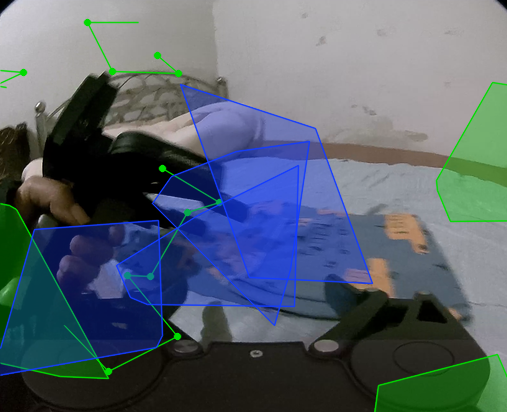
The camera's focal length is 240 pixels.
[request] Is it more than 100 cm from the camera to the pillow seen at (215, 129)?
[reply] no
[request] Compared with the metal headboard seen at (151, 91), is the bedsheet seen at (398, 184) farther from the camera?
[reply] no
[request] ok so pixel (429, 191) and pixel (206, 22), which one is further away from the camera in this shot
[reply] pixel (206, 22)
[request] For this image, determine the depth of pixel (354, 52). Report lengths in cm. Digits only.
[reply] 113.6
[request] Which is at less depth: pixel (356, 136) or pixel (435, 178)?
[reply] pixel (435, 178)
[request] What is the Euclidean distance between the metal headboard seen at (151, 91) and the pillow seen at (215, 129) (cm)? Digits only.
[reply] 103.0
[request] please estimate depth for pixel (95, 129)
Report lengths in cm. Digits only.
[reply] 13.6
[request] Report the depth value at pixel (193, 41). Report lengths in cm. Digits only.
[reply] 158.9
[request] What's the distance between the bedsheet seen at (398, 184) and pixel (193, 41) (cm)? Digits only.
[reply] 192.4
